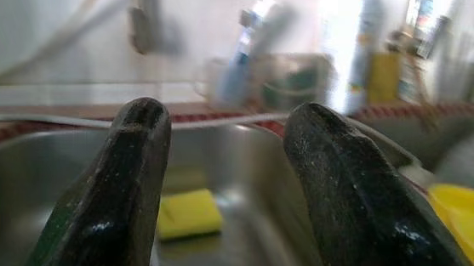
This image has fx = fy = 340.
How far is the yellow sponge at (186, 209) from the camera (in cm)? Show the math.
Real span ≈ 6.7 cm
Edge pixels: (184, 193), (191, 235)
Apparent span = √((191 − 184)² + (235 − 193)²) = 43 px
Depth = focal length × real span ÷ apparent span = 340 × 6.7 ÷ 43 = 53.0 cm
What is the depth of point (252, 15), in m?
0.50
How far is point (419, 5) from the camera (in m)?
0.60
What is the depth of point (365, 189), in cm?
6.4
